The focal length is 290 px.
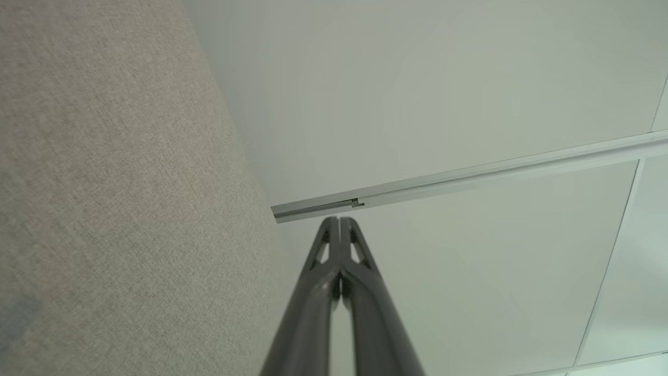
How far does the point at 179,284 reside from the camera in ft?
0.658

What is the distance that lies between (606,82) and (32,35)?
92.1 cm

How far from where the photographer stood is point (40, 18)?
0.149 meters

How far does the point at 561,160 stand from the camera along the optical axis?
0.709 m

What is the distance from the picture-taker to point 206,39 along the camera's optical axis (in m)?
0.594

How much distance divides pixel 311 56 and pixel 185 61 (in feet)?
1.226

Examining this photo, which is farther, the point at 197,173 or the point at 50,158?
the point at 197,173

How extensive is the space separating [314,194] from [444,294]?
0.541 metres

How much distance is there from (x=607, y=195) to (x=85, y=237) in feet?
3.515

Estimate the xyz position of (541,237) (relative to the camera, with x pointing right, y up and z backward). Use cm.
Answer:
(62.0, -14.8, -81.4)

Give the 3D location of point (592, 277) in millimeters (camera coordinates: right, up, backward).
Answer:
(866, -299, -881)

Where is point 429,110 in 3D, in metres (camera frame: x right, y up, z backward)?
(0.219, 0.176, -0.656)

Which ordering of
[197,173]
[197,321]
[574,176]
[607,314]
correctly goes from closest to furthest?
[197,321] < [197,173] < [574,176] < [607,314]

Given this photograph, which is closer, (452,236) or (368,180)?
(368,180)

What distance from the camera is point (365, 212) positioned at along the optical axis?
31.20 inches

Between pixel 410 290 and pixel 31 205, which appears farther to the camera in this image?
pixel 410 290

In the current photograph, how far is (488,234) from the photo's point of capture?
808 mm

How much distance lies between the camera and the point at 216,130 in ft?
1.028

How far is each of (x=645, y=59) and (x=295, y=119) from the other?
80.2cm

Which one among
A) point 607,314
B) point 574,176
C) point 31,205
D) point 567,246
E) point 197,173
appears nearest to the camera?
point 31,205

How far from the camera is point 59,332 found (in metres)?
0.124

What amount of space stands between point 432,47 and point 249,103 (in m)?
0.410

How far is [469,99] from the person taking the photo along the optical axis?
64.3cm
